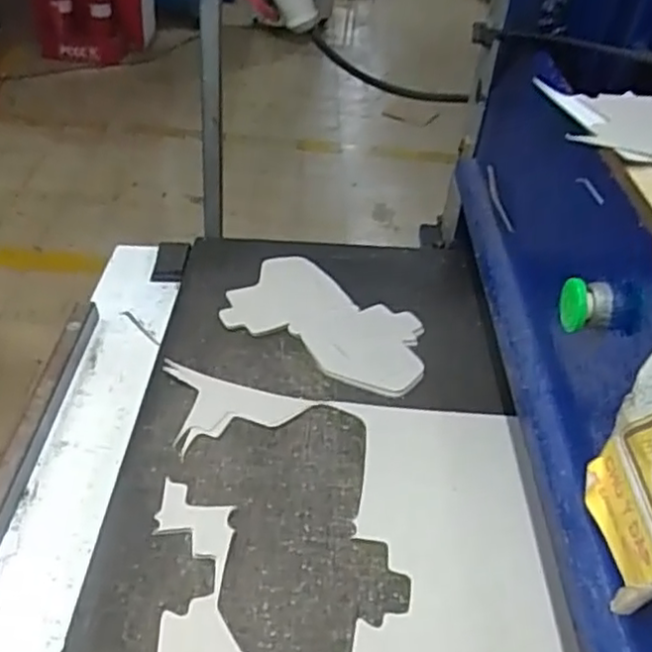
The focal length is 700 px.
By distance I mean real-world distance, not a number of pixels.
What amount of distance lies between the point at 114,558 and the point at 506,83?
654mm

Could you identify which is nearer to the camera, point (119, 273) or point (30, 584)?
point (30, 584)

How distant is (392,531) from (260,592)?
133 mm

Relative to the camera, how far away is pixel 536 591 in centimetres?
60.4

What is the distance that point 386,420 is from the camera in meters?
0.756

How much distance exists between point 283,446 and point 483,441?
8.24 inches

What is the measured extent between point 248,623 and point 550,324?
36.6 centimetres

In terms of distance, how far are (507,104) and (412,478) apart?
440mm

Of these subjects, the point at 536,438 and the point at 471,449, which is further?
the point at 471,449

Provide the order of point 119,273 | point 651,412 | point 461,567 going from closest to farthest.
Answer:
point 651,412 < point 461,567 < point 119,273

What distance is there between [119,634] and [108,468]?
195 mm

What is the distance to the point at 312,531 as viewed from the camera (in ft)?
2.094

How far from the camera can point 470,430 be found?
74.3 cm

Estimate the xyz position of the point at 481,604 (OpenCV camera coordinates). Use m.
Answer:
(0.132, 0.238, 0.593)

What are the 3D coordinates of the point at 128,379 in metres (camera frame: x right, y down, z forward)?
(-0.234, 0.063, 0.825)

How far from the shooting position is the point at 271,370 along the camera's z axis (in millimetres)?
809

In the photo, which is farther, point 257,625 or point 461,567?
point 461,567

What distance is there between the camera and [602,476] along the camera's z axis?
0.474 m

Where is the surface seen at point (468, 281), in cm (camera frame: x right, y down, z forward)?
(20.1, -6.2, 98.4)

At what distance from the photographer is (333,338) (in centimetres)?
84.3

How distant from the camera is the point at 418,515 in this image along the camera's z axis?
65.5cm

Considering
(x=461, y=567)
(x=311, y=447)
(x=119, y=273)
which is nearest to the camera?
(x=461, y=567)

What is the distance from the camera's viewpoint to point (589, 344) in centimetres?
53.6
